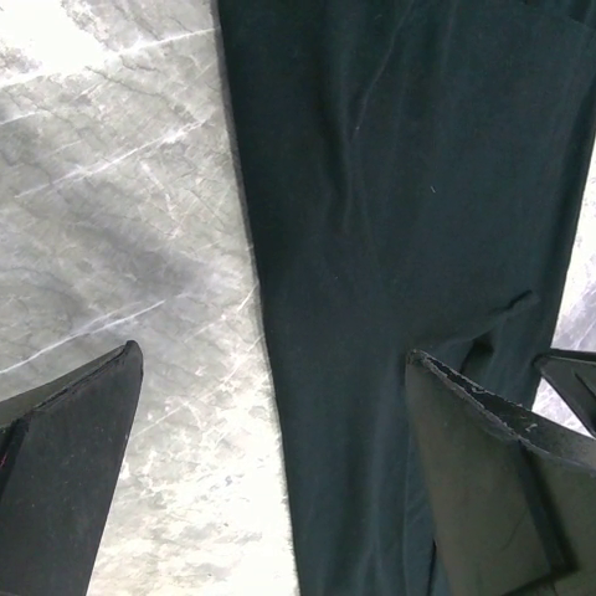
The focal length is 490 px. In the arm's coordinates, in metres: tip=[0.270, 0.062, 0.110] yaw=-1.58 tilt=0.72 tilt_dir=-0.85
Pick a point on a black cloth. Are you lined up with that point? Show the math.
Black cloth: at (415, 133)
Where the gripper would land if lowered vertically: (161, 263)
Error right in the picture ~ 0.150 m
Error up in the picture ~ 0.052 m
Picture right, in the arm's axes = (cos(yaw), sin(yaw)) = (cos(-1.58), sin(-1.58)) = (-0.009, -1.000)
Picture up, in the arm's axes = (-sin(yaw), cos(yaw)) = (1.000, -0.009)
Move = error right * picture right + error up * picture up = 0.150 * (-0.009, -1.000) + 0.052 * (1.000, -0.009) = (0.051, -0.150) m
New position = tip + move = (0.270, 0.062) + (0.051, -0.150) = (0.321, -0.088) m
Length of the move = sqrt(0.051**2 + (-0.150)**2) = 0.158 m
Lined up (within 0.02 m)? 0.158 >= 0.02, so no
